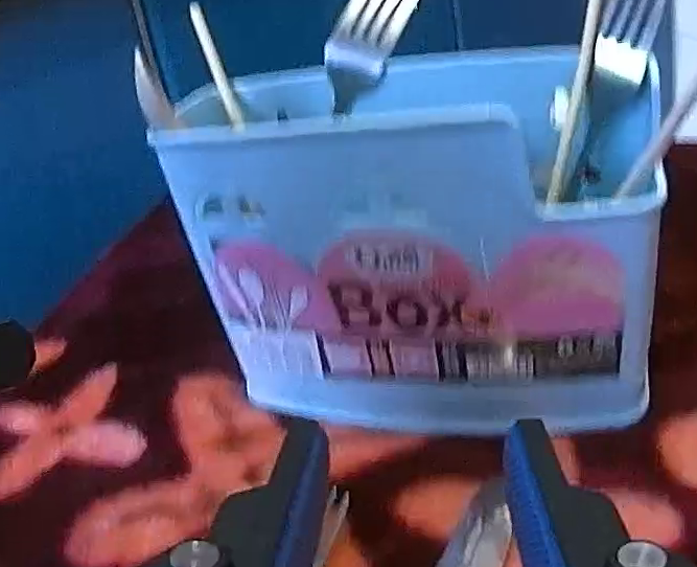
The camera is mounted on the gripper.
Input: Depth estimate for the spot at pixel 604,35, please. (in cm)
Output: approx. 22.2 centimetres
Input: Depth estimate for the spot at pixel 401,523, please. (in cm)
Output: approx. 22.8 centimetres
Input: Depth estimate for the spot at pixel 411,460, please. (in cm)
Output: approx. 25.6 centimetres
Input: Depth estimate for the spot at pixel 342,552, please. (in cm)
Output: approx. 22.2 centimetres
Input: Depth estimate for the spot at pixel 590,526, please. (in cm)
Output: approx. 8.5 centimetres
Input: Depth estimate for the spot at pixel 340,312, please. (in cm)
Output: approx. 24.9 centimetres
